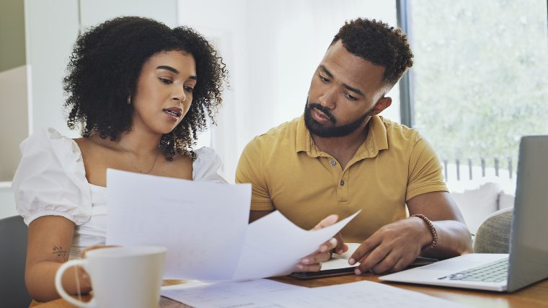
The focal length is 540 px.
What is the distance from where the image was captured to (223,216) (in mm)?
754

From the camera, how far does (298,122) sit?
5.63 ft

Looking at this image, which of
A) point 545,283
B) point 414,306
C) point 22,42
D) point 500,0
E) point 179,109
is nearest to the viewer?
point 414,306

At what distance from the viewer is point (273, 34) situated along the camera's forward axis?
456 centimetres

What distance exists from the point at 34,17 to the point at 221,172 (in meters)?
2.17

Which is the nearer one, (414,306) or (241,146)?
(414,306)

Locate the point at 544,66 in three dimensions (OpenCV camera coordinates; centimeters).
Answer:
(178, -57, 356)

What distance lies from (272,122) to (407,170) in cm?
302

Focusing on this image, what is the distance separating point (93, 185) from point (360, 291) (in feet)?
2.37

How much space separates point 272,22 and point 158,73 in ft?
10.8

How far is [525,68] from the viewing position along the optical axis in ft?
12.0

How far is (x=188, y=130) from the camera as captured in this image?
5.41 ft

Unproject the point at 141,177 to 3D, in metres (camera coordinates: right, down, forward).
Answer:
(-0.17, 0.03, 0.69)

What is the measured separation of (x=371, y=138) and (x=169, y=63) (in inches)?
24.8

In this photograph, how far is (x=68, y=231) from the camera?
1121mm

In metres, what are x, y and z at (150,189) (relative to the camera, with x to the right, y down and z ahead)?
(-0.16, 0.05, 0.70)

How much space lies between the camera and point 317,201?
1565mm

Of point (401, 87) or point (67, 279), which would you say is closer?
point (67, 279)

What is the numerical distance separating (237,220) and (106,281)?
22cm

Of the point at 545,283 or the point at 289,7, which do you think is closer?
the point at 545,283

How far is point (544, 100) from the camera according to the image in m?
3.59

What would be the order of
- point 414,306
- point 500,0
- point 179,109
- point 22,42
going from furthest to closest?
point 500,0
point 22,42
point 179,109
point 414,306

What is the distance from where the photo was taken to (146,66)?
1450 millimetres
